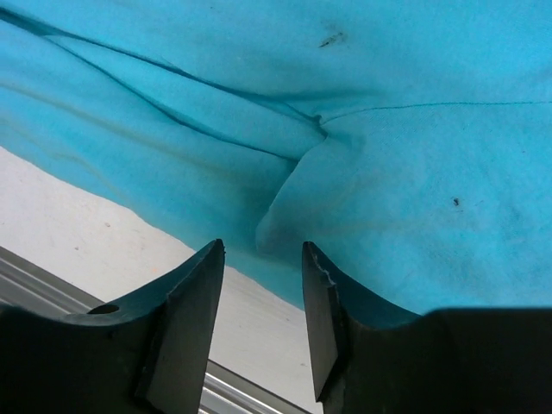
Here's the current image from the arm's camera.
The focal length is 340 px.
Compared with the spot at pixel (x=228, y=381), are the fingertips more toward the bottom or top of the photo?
The fingertips are closer to the top edge than the spot at pixel (x=228, y=381).
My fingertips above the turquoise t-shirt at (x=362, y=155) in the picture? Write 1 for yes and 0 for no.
0.
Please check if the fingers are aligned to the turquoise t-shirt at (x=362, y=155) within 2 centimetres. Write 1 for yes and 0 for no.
0
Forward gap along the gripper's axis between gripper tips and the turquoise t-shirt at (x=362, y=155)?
I'd say 2.1 centimetres.
